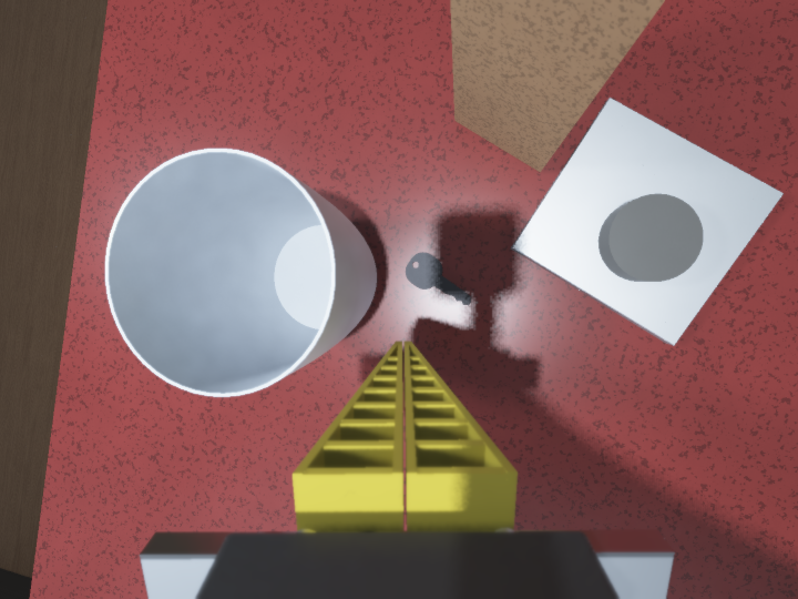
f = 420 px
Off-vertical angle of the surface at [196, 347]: 1°
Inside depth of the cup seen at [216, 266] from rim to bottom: 5 in
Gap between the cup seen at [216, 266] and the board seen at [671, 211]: 3 in
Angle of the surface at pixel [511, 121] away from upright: 0°
